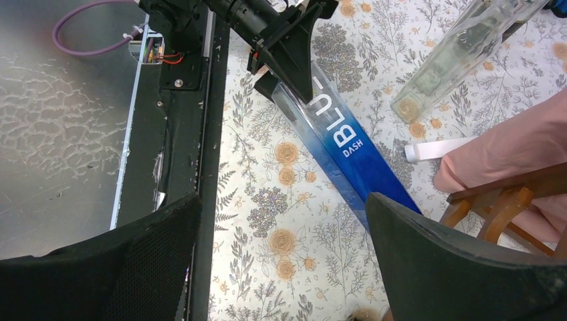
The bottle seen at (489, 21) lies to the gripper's right.
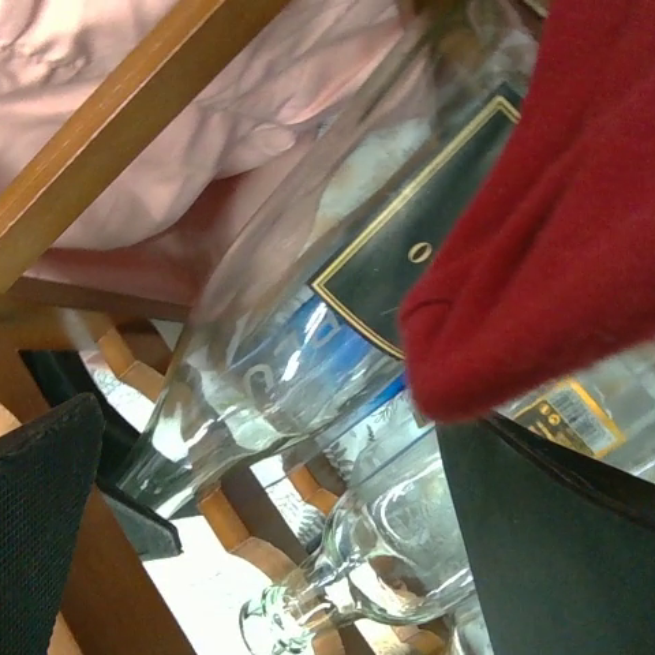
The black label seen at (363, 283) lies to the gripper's right.
